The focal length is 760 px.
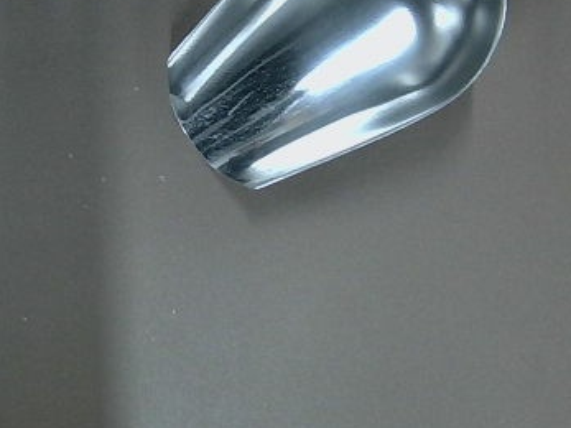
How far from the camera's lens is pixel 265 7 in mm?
320

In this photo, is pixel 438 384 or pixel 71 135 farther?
pixel 438 384

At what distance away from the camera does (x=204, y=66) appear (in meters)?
0.328

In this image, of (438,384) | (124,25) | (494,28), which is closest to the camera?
(494,28)

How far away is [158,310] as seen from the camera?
1.160 feet

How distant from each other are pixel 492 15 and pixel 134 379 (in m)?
0.224

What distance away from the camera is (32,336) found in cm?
35.0

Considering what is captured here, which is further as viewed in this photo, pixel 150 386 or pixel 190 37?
pixel 150 386

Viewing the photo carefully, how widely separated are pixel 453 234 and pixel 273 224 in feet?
0.271

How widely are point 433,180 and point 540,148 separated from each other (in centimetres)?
5.1

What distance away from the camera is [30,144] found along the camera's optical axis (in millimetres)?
342

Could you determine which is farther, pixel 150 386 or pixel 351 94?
pixel 150 386

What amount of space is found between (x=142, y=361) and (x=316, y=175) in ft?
0.391

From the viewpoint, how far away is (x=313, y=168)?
353 mm

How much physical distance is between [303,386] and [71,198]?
139 mm

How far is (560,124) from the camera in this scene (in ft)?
1.182

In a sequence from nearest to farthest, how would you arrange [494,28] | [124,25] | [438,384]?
[494,28]
[124,25]
[438,384]

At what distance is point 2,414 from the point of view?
1.156 feet

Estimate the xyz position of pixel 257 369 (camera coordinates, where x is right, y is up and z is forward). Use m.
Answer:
(-0.013, -0.073, 0.360)

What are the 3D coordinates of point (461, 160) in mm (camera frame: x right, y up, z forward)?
(80, 25, 358)

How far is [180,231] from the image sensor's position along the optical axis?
1.152 ft

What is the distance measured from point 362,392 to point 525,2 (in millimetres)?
194

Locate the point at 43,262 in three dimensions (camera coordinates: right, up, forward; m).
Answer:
(-0.113, -0.023, 0.347)
